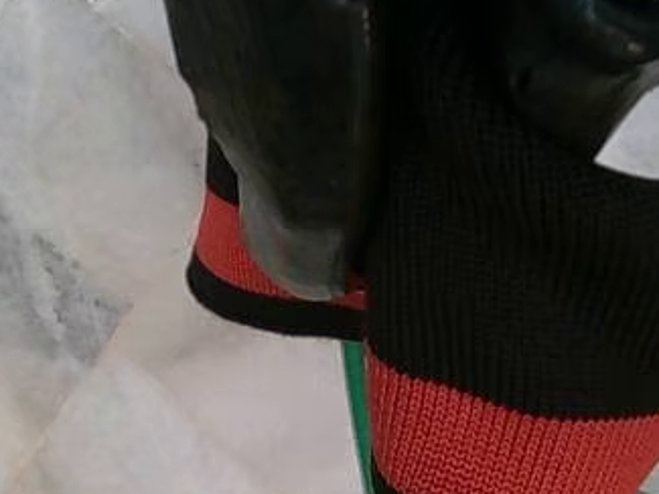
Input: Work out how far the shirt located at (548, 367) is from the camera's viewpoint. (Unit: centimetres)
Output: 6.1 cm
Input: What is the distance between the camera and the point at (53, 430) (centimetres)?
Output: 82.1 cm
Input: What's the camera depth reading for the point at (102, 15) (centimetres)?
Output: 76.5 cm
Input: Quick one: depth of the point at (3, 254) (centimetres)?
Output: 79.5 cm
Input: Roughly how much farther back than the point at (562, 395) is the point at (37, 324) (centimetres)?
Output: 74.4 cm
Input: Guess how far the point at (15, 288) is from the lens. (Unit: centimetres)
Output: 80.0 cm
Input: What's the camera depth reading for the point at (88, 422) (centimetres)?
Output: 82.0 cm
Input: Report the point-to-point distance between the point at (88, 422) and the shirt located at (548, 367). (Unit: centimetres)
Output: 82.3 cm
